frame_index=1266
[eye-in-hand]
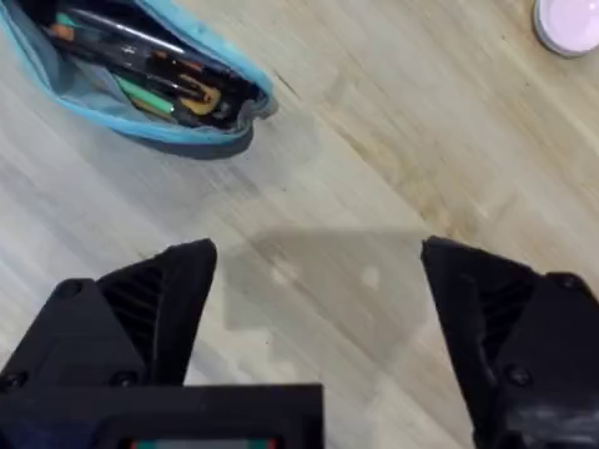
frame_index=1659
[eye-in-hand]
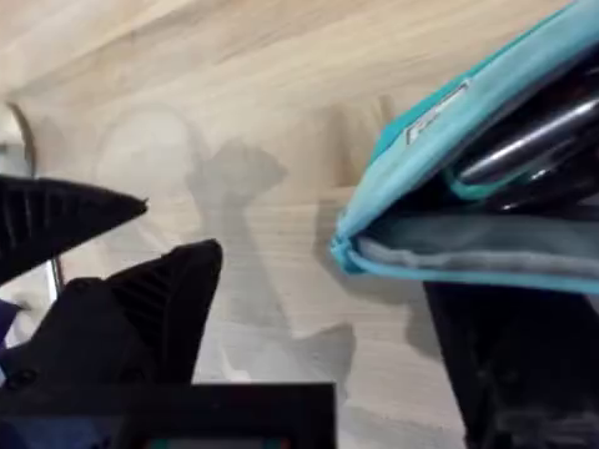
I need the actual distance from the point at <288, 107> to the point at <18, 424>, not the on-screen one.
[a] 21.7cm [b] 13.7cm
a
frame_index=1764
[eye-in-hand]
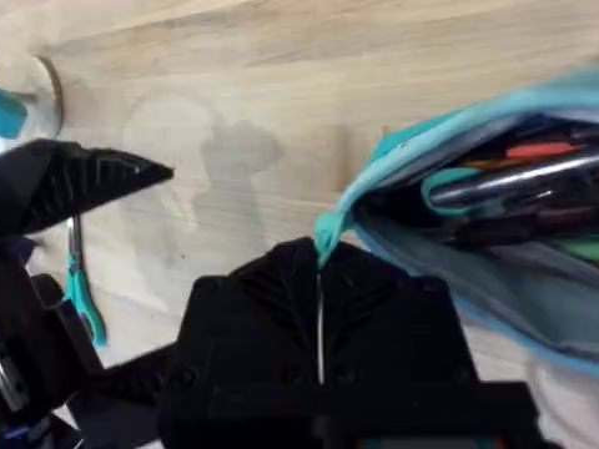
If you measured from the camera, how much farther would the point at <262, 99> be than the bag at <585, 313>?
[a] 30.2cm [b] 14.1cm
b
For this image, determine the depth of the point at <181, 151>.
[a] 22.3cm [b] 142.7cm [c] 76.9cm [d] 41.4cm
d
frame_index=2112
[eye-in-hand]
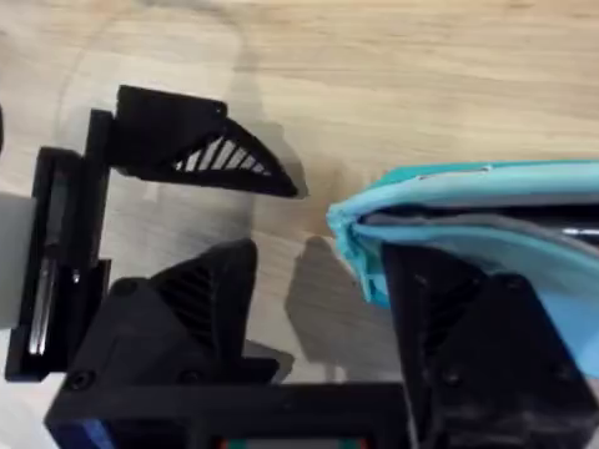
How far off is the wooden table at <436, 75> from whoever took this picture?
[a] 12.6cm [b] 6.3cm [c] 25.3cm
c
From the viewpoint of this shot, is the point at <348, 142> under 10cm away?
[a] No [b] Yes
a
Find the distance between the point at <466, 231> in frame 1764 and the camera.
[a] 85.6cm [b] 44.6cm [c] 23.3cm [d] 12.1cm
c
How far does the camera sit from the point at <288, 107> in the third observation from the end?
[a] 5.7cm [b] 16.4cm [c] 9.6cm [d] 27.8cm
d
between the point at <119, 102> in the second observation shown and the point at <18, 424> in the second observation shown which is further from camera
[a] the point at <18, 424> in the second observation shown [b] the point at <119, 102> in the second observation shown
b
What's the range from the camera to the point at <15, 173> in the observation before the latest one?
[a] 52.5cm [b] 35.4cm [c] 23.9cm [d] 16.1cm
c
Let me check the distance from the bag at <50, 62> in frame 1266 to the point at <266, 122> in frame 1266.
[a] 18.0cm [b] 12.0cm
a
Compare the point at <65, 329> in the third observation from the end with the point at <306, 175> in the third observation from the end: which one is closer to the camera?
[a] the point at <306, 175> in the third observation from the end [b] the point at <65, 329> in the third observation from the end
b
